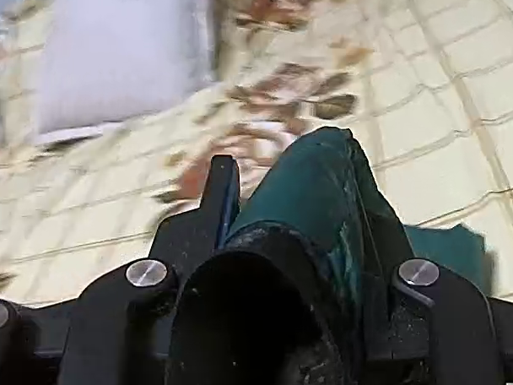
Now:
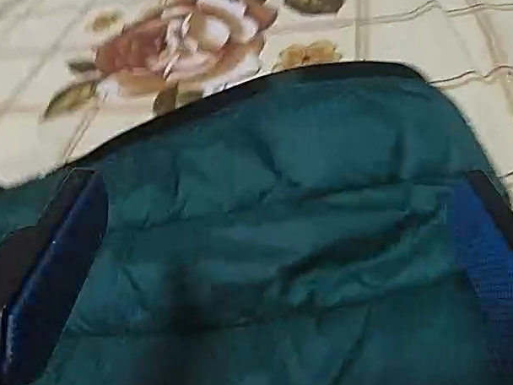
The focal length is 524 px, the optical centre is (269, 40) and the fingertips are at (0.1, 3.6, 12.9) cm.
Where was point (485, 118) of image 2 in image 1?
[465, 162]
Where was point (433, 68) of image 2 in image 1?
[425, 136]
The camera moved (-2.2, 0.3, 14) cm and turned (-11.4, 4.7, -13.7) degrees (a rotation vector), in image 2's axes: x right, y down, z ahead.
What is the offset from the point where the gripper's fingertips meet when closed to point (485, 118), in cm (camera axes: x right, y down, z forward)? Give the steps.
In image 1: (465, 162)
Lens distortion: significant, but it mostly cancels in the depth
With the camera's turn undone = (465, 162) rotated by (11.4, -4.7, 13.7) degrees = (392, 90)
Disparity in x = 392 - 485 = -93 px
Pixels from centre = 392 - 269 = 123 px
Depth = (focal length · move right - pixels from centre · move ahead) / disparity = (524 · (-2.2) - 123 · 14) / (-93) = (-1152.8 - 1722) / (-93) = -2874.8 / (-93) = 30.9 cm
Right of the camera ≈ 13.7 cm
Down from the camera ≈ 4.9 cm
Offset = (right, down, depth) - fingertips = (13.7, 4.9, 30.9) - (0.1, 3.6, 12.9) = (13.6, 1.3, 18.0) cm
Between the fingers? no
